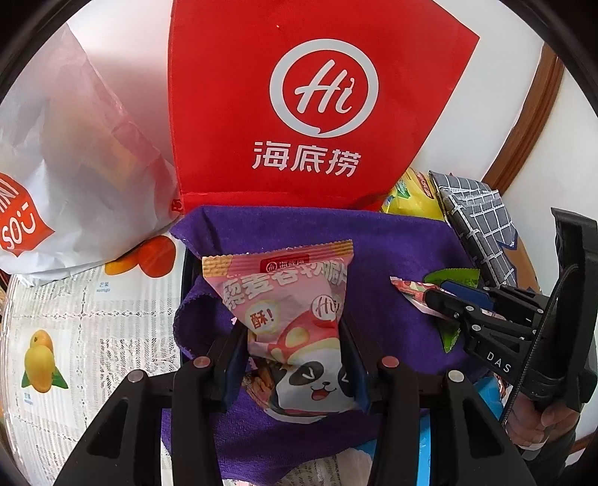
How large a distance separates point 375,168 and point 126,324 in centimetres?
27.1

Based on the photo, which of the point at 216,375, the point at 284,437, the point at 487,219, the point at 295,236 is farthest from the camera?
the point at 487,219

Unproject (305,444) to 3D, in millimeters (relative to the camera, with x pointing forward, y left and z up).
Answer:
(119, -7, -125)

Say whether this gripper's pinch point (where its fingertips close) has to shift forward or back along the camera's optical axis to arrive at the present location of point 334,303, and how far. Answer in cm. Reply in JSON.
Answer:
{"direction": "back", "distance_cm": 3.1}

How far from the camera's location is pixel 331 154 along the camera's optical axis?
7.25 inches

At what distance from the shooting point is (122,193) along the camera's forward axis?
145 millimetres

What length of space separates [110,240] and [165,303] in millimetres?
79

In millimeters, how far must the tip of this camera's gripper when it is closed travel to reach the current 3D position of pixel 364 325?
98

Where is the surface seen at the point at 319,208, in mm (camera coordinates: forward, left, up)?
(229, -25, 52)

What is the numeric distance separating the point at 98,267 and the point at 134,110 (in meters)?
0.184

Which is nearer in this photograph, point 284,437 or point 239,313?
point 239,313

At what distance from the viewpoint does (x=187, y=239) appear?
0.566ft

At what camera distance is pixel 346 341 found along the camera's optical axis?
0.092 m

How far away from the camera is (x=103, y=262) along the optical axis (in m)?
0.170

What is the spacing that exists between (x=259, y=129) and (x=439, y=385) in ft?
0.623

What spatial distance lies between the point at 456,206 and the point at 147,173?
38.4 centimetres

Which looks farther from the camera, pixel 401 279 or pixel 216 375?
pixel 401 279

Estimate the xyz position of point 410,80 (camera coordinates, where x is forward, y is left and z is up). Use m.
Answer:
(0.124, -0.092, 0.144)

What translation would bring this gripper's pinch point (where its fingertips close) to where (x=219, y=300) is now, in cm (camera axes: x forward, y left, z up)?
(5.1, 6.2, 0.2)

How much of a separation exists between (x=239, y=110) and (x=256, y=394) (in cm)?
18.0

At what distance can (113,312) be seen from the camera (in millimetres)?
154

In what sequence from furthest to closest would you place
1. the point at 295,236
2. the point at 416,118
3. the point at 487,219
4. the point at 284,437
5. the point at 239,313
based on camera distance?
the point at 487,219
the point at 295,236
the point at 416,118
the point at 284,437
the point at 239,313

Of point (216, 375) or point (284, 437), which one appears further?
point (284, 437)

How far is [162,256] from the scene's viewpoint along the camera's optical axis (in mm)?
200

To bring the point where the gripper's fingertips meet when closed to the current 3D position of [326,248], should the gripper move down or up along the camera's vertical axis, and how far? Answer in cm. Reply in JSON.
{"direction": "up", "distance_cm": 4.1}

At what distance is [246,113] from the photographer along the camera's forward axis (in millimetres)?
140

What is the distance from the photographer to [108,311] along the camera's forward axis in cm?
15.3
